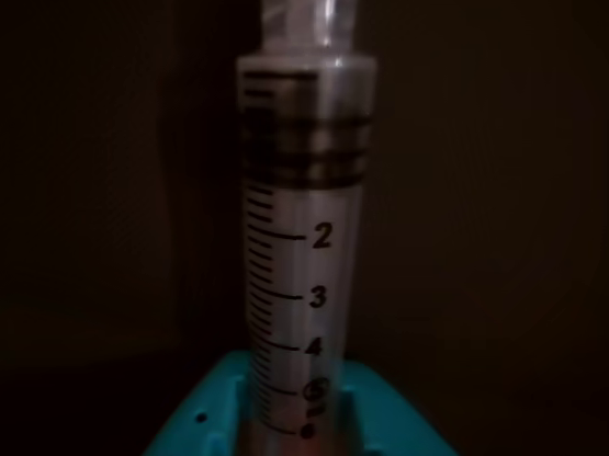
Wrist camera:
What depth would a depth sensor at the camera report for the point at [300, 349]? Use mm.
About 91 millimeters
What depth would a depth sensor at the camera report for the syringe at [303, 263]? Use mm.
About 84 millimeters
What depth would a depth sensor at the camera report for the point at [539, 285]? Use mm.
About 124 millimeters
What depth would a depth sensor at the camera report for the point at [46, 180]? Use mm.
About 98 millimeters
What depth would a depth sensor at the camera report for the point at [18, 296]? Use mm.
About 107 millimeters
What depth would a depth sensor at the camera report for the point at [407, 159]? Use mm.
About 107 millimeters
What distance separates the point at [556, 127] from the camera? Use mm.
About 108 millimeters
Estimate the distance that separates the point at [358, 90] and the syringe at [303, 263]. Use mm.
About 36 millimeters
